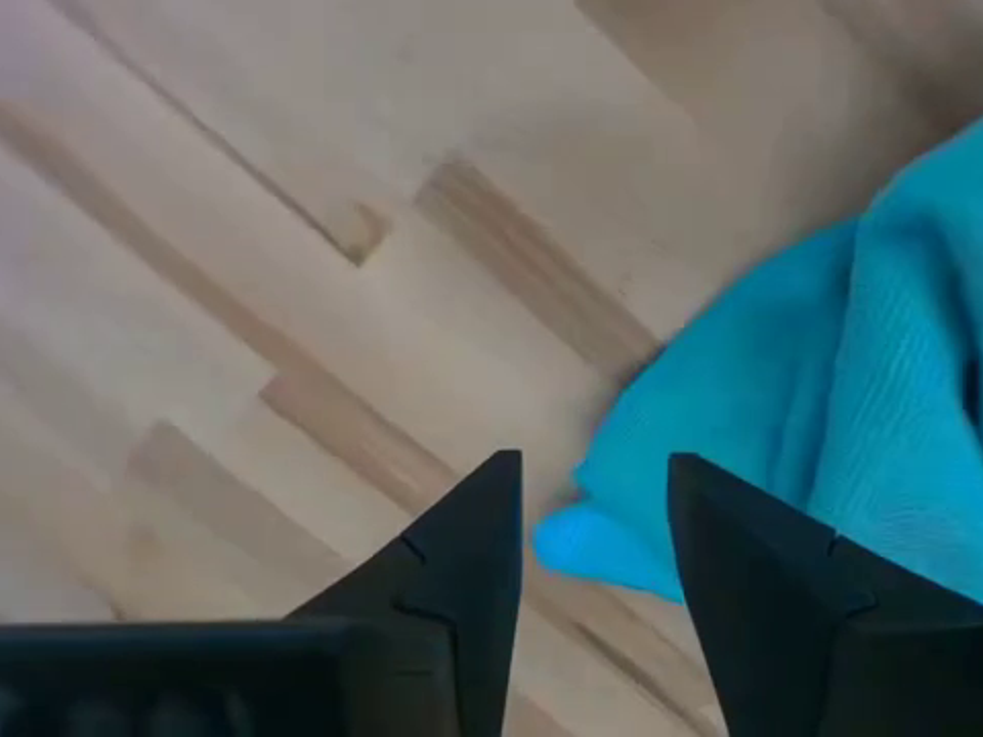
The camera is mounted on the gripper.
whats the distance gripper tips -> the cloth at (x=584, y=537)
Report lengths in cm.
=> 9.1
